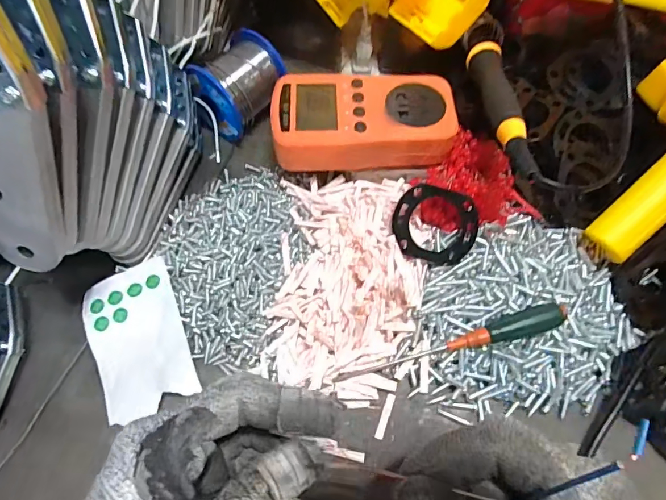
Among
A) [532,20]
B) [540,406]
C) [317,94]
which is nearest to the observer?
[540,406]

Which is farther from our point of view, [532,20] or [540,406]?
[532,20]

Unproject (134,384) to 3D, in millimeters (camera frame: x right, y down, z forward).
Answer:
(-124, 84, 266)

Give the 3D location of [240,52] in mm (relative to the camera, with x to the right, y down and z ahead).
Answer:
(-74, -157, 339)

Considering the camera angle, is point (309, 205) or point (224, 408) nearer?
point (224, 408)

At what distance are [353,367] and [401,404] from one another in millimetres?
38

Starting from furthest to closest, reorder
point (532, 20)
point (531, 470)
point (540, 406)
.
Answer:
point (532, 20)
point (540, 406)
point (531, 470)

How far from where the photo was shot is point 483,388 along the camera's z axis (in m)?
0.278

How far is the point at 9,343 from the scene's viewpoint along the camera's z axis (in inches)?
10.11

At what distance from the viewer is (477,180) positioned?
0.959 ft

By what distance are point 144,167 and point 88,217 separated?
53 mm

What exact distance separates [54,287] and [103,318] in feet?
0.163

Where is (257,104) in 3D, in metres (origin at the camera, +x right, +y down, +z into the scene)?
(-0.060, -0.116, 0.340)

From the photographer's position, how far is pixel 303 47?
423 mm

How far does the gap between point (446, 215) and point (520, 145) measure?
0.232ft

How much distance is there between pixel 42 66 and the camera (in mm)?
177

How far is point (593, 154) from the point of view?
0.309 metres

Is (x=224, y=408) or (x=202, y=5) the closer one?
(x=224, y=408)

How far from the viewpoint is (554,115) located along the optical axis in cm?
30.9

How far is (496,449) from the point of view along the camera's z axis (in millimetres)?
165

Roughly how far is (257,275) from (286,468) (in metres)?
0.143

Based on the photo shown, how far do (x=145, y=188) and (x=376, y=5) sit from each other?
0.702 ft

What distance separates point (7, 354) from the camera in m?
0.254
